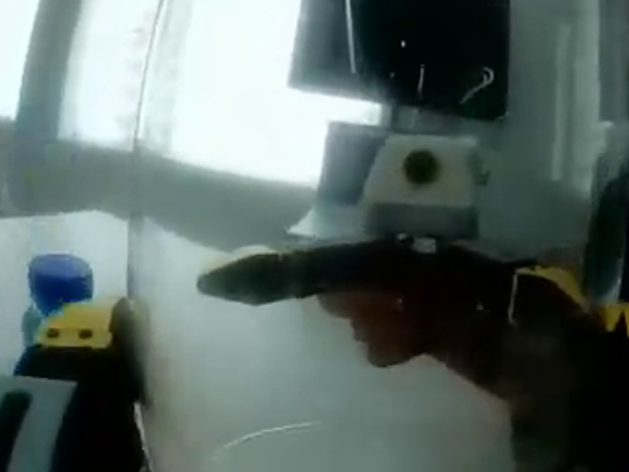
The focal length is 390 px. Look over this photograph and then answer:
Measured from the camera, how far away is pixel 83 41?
1.561 meters

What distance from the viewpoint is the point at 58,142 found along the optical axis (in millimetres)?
1664

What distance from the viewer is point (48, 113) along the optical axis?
1675 mm

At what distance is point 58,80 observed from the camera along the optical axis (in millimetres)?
1634

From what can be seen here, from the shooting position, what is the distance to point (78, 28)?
156.9cm

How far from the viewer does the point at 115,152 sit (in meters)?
1.573

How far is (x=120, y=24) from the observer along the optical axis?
1493 mm
